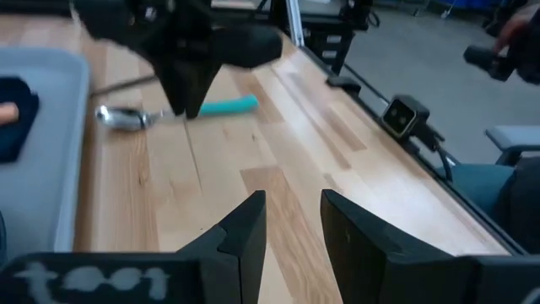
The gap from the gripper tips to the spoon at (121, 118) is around 26.7 centimeters.
